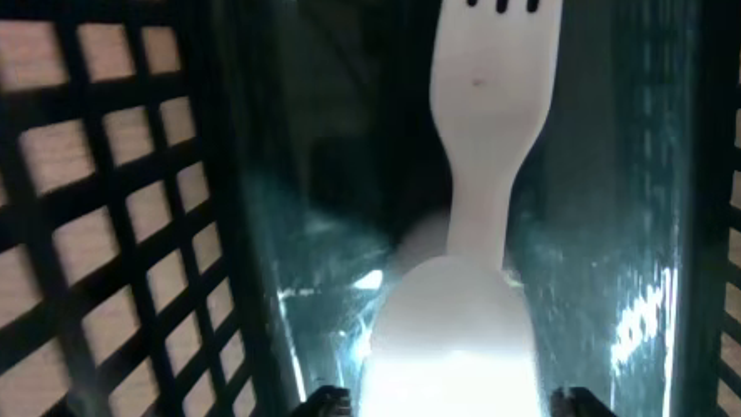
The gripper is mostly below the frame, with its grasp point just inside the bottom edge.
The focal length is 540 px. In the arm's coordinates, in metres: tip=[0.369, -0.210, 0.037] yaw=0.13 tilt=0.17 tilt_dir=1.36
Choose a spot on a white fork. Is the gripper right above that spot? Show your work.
White fork: pixel (496, 47)
Spot straight below the gripper: (440, 415)
Error right in the image ≈ 0.012 m
Error up in the image ≈ 0.062 m
Image right, in the arm's axes = (cos(yaw), sin(yaw)) = (cos(0.13), sin(0.13)) = (0.992, 0.130)
Image up, in the arm's axes = (-sin(yaw), cos(yaw)) = (-0.130, 0.992)
Move = error right × image right + error up × image up = 0.012 × (0.992, 0.130) + 0.062 × (-0.130, 0.992) = (0.004, 0.063) m
Goal = tip + move = (0.369, -0.210) + (0.004, 0.063) = (0.373, -0.147) m
Distance to move = √(0.004² + 0.063²) = 0.063 m
Lined up (within 0.02 m)? 0.063 ≥ 0.02, so no
